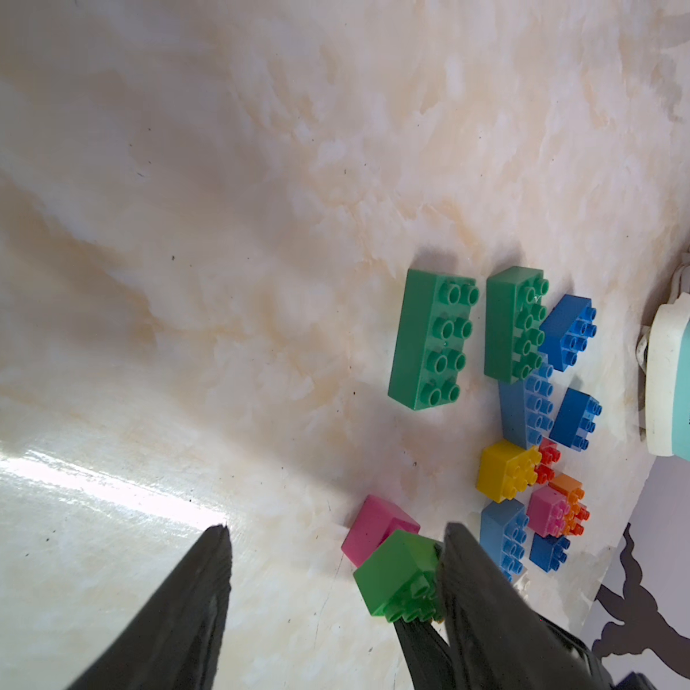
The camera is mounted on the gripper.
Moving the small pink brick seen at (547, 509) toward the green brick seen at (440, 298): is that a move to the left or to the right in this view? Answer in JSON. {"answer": "left"}
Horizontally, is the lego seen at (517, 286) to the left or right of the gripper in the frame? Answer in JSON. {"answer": "right"}
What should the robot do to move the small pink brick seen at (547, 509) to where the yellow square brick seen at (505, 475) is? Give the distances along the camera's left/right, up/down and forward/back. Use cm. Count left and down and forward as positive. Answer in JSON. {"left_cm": 7.3, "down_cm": -5.6, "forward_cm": -7.8}
